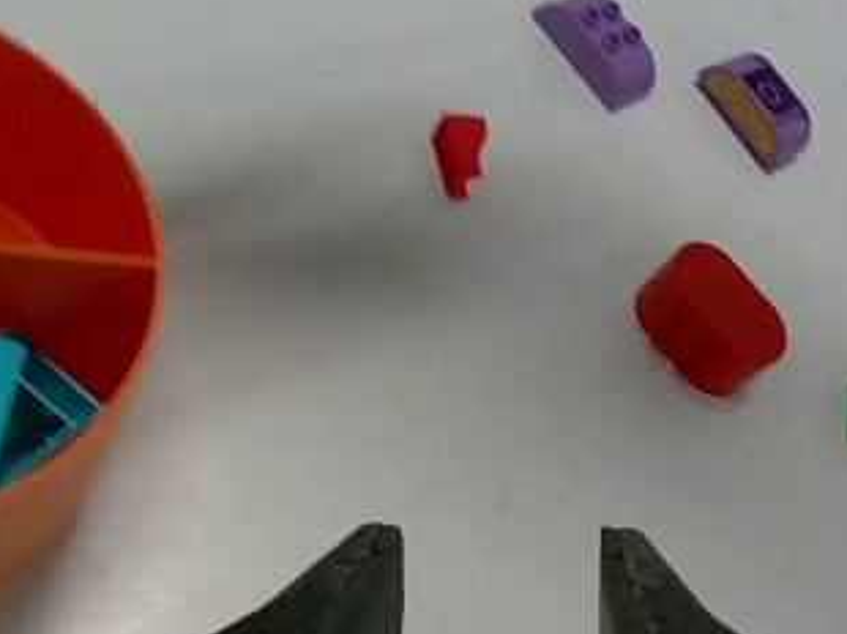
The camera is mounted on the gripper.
Would tapping the red lego seen at x=706, y=318 from the right move it closer to the middle of the image? Format: JSON Answer: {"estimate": "yes"}
If the screen darkens row by row starting at the bottom, which of the red lego seen at x=706, y=318 or the purple brick seen at x=591, y=31 goes dark first? Format: JSON Answer: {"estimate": "the red lego"}
Pushing the red lego seen at x=706, y=318 from its right side in the image, would it travel toward the middle or the edge of the photo? Format: JSON Answer: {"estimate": "the middle"}
Sliding a ruler held flat across the picture from its top edge downward, which of the red lego seen at x=706, y=318 or the purple brick seen at x=591, y=31 does the ruler reach first? Format: JSON Answer: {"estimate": "the purple brick"}
After flipping this image so left swaps with right, is the purple brick seen at x=591, y=31 on the right or left? Format: JSON Answer: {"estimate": "left"}
